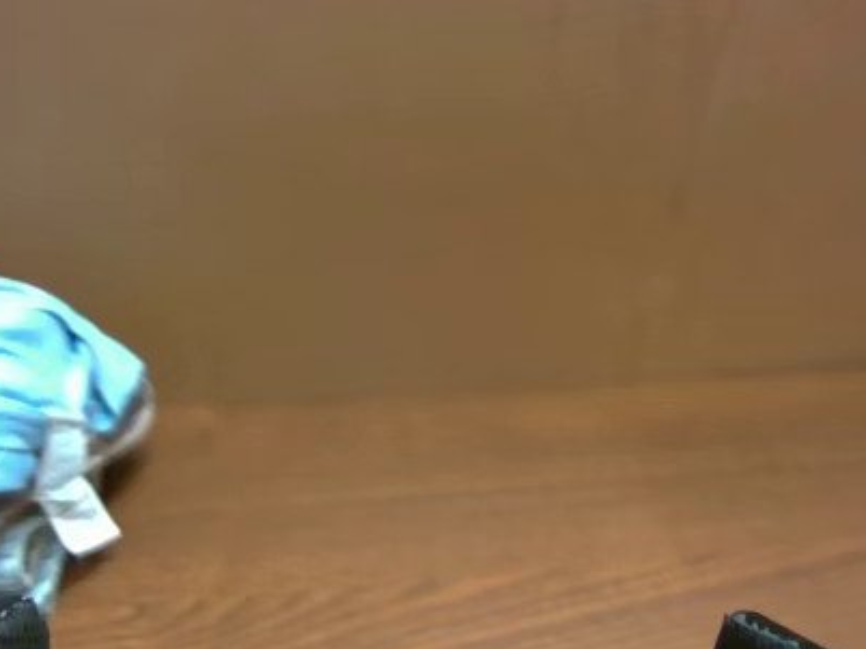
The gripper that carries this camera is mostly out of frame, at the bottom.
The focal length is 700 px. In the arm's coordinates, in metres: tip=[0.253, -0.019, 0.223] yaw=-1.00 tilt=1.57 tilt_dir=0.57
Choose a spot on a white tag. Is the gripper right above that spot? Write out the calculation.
White tag: pixel (78, 518)
Going straight down, the gripper lands: below the image
Gap right in the image ≈ -0.187 m
Gap up in the image ≈ 0.284 m
Image right, in the arm's axes = (cos(yaw), sin(yaw)) = (cos(-1.00), sin(-1.00)) = (0.540, -0.841)
Image up, in the arm's axes = (-sin(yaw), cos(yaw)) = (0.841, 0.540)
Move = gap right × image right + gap up × image up = -0.187 × (0.540, -0.841) + 0.284 × (0.841, 0.540) = (0.138, 0.311) m
New position = tip + move = (0.253, -0.019) + (0.138, 0.311) = (0.391, 0.292) m
Length of the move = √(0.138² + 0.311²) = 0.340 m
Lined up (within 0.02 m)? 0.340 ≥ 0.02, so no
